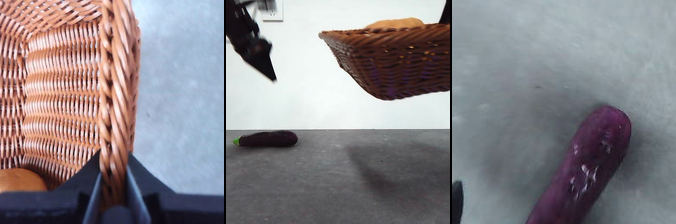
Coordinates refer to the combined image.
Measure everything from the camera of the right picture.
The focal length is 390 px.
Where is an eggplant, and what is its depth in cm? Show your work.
Location: (578, 186)
Edge pixels: (542, 194), (583, 218)
Size in the image = sqrt((583 - 542)^2 + (218 - 194)^2) = 48 px
True size ≈ 3.6 cm
Depth = focal length * true size / size in the image = 390 * 3.6 / 48 = 29.2 cm
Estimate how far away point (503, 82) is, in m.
0.38
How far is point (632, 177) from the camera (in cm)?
31.4
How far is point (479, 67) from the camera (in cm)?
39.7
